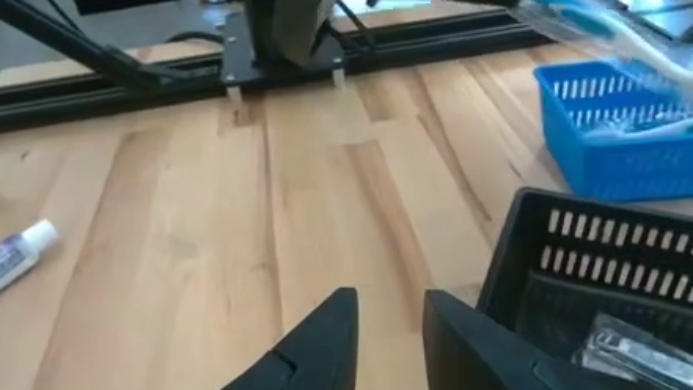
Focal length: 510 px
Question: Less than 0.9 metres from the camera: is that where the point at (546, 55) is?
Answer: yes

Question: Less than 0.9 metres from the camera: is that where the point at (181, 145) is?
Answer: yes

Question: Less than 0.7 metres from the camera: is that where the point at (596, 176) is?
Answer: yes

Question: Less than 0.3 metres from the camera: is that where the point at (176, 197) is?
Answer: no

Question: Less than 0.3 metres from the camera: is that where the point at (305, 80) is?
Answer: no

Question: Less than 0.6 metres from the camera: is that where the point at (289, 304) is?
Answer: yes

